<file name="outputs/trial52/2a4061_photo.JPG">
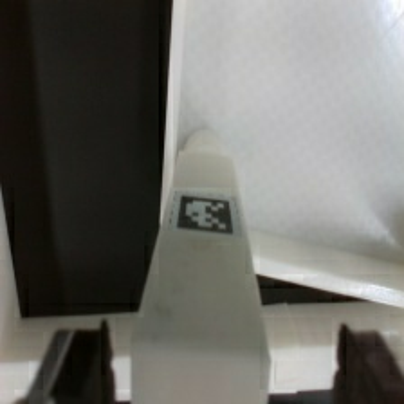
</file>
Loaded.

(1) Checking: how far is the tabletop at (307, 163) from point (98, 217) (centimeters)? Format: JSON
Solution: {"answer_cm": 14.6}
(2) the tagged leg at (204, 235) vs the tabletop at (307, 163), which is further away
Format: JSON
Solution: {"answer": "tabletop"}
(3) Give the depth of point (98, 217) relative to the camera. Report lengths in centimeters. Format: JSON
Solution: {"answer_cm": 20.0}
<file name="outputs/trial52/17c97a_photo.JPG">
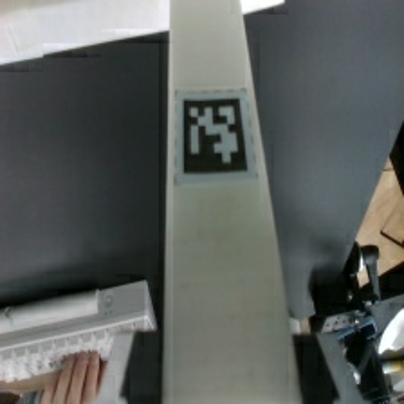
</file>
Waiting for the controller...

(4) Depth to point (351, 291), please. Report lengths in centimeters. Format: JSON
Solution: {"answer_cm": 50.7}
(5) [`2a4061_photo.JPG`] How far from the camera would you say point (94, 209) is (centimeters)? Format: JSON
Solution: {"answer_cm": 19.9}
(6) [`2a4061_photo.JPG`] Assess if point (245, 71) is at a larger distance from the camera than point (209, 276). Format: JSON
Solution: {"answer": true}
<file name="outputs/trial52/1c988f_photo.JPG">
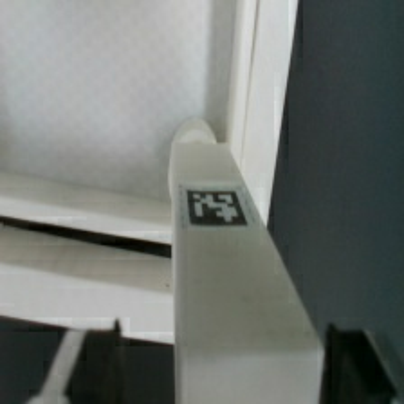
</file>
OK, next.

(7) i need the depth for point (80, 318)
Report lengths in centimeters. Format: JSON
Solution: {"answer_cm": 17.8}
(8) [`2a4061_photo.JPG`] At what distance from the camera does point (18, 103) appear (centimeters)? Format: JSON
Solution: {"answer_cm": 18.4}
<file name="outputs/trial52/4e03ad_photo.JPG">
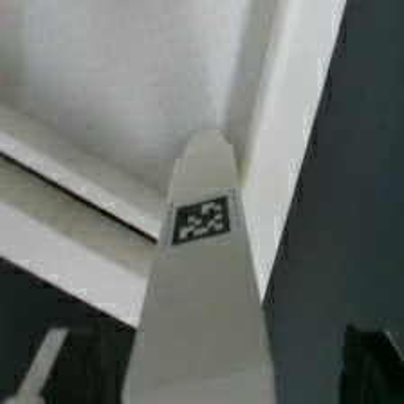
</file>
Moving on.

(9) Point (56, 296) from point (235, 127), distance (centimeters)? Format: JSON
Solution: {"answer_cm": 14.5}
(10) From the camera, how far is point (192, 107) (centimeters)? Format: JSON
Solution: {"answer_cm": 18.0}
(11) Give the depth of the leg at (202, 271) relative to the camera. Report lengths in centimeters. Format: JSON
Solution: {"answer_cm": 7.9}
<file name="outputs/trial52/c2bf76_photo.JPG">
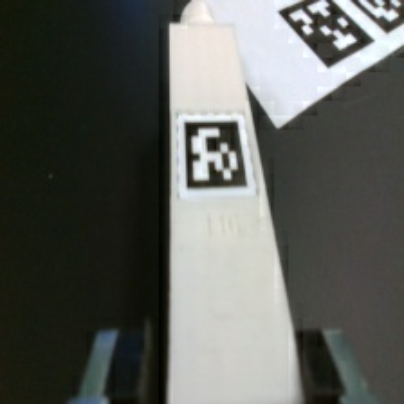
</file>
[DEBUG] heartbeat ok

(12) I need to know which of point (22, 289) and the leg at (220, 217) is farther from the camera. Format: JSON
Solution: {"answer": "point (22, 289)"}
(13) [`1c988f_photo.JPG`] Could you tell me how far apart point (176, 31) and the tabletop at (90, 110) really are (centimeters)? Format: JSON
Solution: {"answer_cm": 6.1}
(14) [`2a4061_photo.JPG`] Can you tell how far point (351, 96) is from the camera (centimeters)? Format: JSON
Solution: {"answer_cm": 18.5}
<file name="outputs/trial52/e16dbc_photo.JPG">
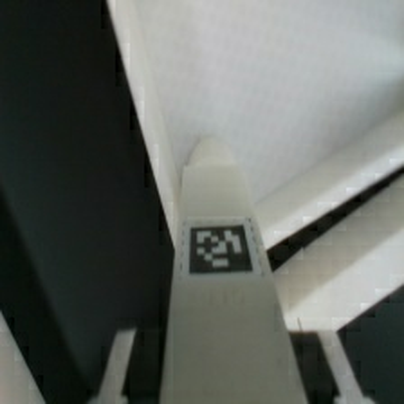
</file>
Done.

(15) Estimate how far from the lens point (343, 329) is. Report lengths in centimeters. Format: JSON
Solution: {"answer_cm": 20.6}
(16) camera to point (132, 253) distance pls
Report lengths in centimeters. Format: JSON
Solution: {"answer_cm": 19.5}
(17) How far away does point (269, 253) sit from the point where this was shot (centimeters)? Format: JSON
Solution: {"answer_cm": 19.8}
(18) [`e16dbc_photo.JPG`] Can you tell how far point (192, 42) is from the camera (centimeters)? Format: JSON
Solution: {"answer_cm": 16.9}
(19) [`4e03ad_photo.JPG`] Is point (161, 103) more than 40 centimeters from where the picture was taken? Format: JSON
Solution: {"answer": false}
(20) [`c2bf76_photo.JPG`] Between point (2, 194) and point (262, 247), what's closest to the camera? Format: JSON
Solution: {"answer": "point (262, 247)"}
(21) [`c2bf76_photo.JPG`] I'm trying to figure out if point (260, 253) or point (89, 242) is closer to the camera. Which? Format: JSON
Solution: {"answer": "point (260, 253)"}
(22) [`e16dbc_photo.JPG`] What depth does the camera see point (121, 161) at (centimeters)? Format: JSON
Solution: {"answer_cm": 18.3}
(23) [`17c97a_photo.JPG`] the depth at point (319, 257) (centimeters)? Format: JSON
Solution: {"answer_cm": 46.9}
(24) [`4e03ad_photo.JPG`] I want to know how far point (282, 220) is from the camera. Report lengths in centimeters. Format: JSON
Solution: {"answer_cm": 16.5}
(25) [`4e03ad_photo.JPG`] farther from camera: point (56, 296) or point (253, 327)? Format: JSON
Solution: {"answer": "point (56, 296)"}
